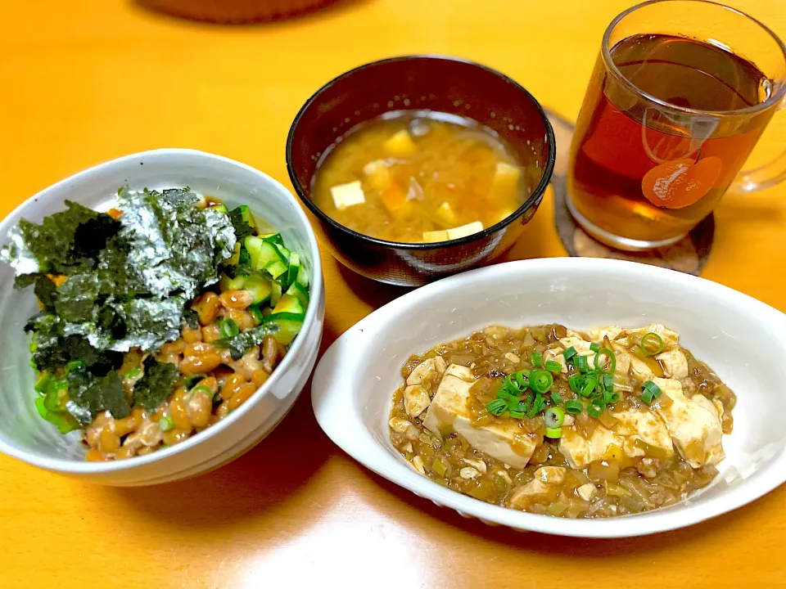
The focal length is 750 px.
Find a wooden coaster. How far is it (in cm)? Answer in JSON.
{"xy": [589, 247], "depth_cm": 33.6}
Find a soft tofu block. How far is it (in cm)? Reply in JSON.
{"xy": [482, 435], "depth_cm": 26.5}
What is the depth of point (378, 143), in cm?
35.4
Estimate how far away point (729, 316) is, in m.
0.284
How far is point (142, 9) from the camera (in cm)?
44.2
